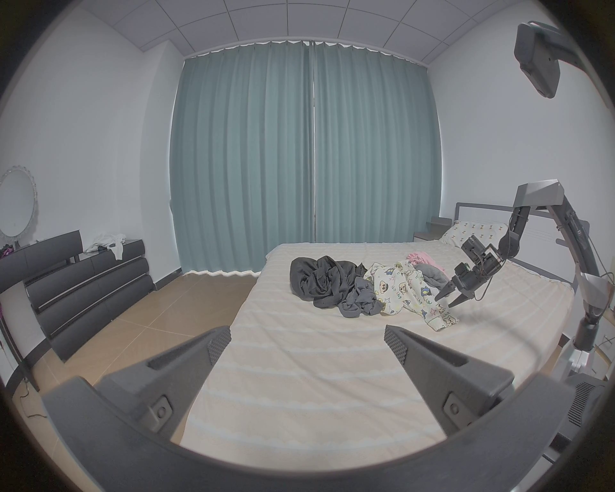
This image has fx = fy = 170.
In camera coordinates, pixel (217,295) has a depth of 4.5 feet.
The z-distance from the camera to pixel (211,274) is 6.1 feet.
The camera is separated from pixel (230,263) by 6.1 feet.
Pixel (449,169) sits 5.0 feet from the camera.
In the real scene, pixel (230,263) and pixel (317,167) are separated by 4.8 feet, point to point.
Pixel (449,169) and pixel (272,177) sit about 7.0 feet from each other.
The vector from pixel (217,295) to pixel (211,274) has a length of 1.9 feet.
